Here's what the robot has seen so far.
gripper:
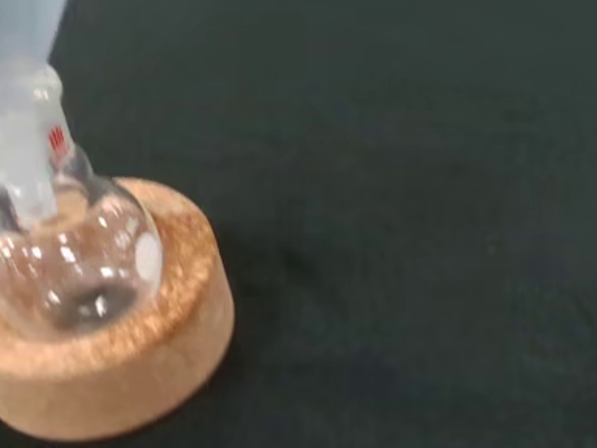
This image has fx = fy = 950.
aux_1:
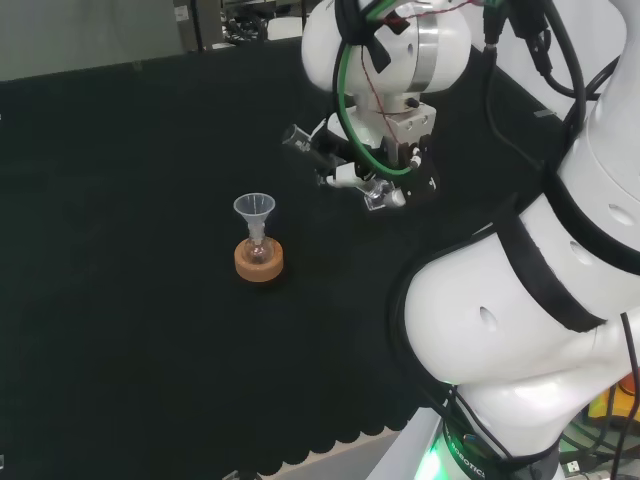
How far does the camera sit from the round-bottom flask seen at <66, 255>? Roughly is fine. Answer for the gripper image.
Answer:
That's 251 mm.
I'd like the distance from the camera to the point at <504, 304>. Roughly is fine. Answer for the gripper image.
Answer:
The depth is 277 mm.
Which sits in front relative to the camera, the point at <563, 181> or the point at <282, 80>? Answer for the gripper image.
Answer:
It looks like the point at <563, 181> is nearer.
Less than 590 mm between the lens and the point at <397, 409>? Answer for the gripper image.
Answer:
yep
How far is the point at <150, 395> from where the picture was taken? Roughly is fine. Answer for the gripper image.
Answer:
258 mm or so.
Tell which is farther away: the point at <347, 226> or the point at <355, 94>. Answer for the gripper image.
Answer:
The point at <355, 94>, by depth.
